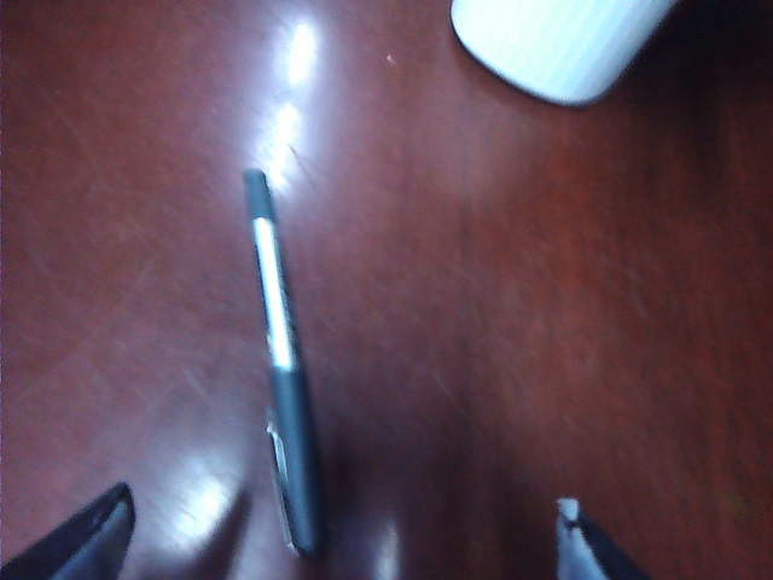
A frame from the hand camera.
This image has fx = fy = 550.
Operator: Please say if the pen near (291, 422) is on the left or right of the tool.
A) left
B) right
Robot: A)
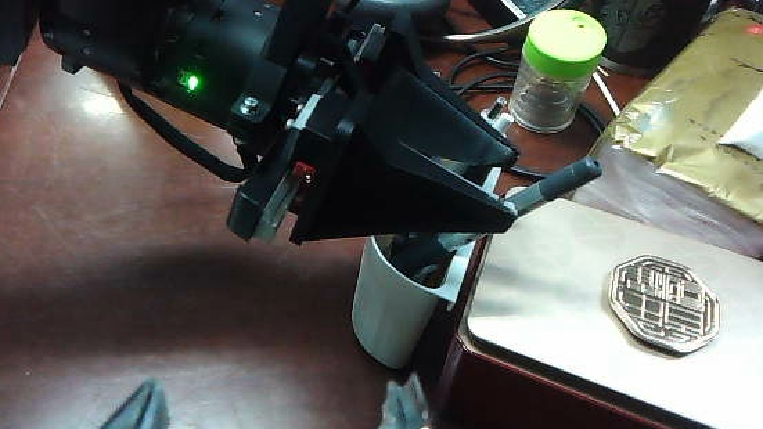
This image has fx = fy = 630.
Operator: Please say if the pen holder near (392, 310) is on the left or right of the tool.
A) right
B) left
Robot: A)
